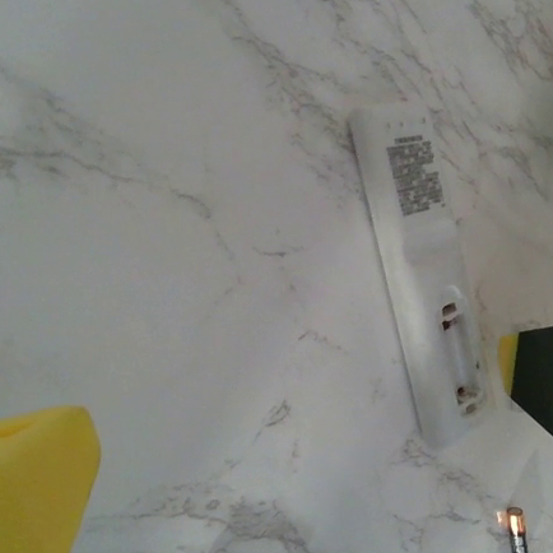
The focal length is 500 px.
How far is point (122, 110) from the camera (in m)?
0.18
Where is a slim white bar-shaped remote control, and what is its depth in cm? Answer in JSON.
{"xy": [393, 135], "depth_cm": 24.3}
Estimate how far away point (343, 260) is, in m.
0.24
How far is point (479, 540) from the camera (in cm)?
30.3
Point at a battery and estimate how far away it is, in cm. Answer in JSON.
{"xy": [515, 515], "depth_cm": 31.6}
